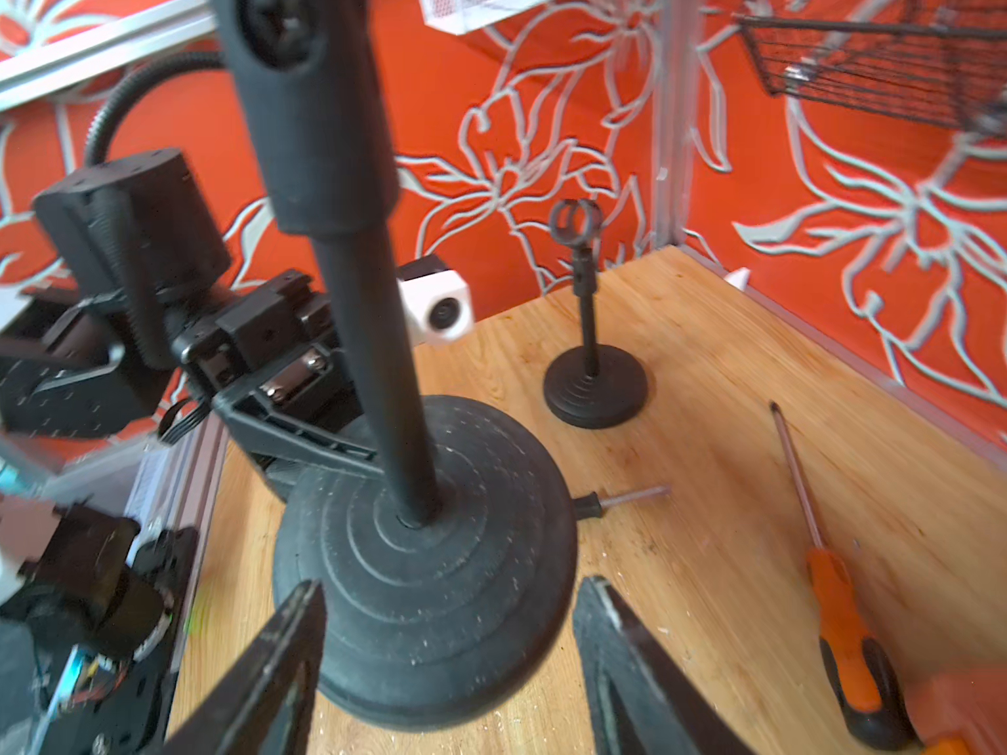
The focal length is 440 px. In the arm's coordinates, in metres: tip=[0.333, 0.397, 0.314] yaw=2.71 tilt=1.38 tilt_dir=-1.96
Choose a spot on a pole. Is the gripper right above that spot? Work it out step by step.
Pole: pixel (375, 349)
Spot straight below the gripper: (491, 680)
Offset right in the image ≈ -0.006 m
Offset up in the image ≈ 0.028 m
Image right, in the arm's axes = (cos(yaw), sin(yaw)) = (cos(2.71), sin(2.71)) = (-0.908, 0.418)
Image up, in the arm's axes = (-sin(yaw), cos(yaw)) = (-0.418, -0.908)
Move = offset right × image right + offset up × image up = -0.006 × (-0.908, 0.418) + 0.028 × (-0.418, -0.908) = (-0.006, -0.028) m
Goal = tip + move = (0.333, 0.397) + (-0.006, -0.028) = (0.327, 0.369) m
Length of the move = √((-0.006)² + (-0.028)²) = 0.029 m
Lined up (within 0.02 m)? 0.029 ≥ 0.02, so no
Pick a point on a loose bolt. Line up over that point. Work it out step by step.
Loose bolt: pixel (621, 500)
Spot straight below the gripper: (491, 680)
Offset right in the image ≈ 0.093 m
Offset up in the image ≈ 0.202 m
Image right, in the arm's axes = (cos(yaw), sin(yaw)) = (cos(2.71), sin(2.71)) = (-0.908, 0.418)
Image up, in the arm's axes = (-sin(yaw), cos(yaw)) = (-0.418, -0.908)
Move = offset right × image right + offset up × image up = 0.093 × (-0.908, 0.418) + 0.202 × (-0.418, -0.908) = (-0.169, -0.145) m
Goal = tip + move = (0.333, 0.397) + (-0.169, -0.145) = (0.164, 0.252) m
Length of the move = √((-0.169)² + (-0.145)²) = 0.223 m
Lined up already (within 0.02 m)? 0.223 ≥ 0.02, so no
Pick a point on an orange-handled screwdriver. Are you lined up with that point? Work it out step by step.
Orange-handled screwdriver: pixel (839, 616)
Spot straight below the gripper: (491, 680)
Offset right in the image ≈ 0.200 m
Offset up in the image ≈ 0.089 m
Image right, in the arm's axes = (cos(yaw), sin(yaw)) = (cos(2.71), sin(2.71)) = (-0.908, 0.418)
Image up, in the arm's axes = (-sin(yaw), cos(yaw)) = (-0.418, -0.908)
Move = offset right × image right + offset up × image up = 0.200 × (-0.908, 0.418) + 0.089 × (-0.418, -0.908) = (-0.219, 0.003) m
Goal = tip + move = (0.333, 0.397) + (-0.219, 0.003) = (0.114, 0.400) m
Length of the move = √((-0.219)² + 0.003²) = 0.219 m
Lined up (within 0.02 m)? 0.219 ≥ 0.02, so no
